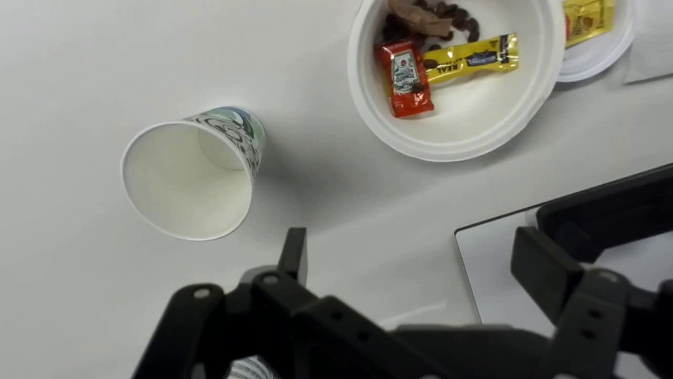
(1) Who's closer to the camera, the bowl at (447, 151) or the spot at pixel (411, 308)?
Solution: The bowl at (447, 151).
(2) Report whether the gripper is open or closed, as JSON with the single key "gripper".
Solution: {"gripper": "open"}
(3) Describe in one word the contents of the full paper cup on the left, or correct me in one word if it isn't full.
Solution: Empty
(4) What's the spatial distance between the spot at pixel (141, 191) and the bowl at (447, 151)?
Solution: 22.6 cm.
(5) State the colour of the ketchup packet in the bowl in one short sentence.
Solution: The ketchup packet is red.
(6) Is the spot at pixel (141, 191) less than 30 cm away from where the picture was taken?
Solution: Yep.
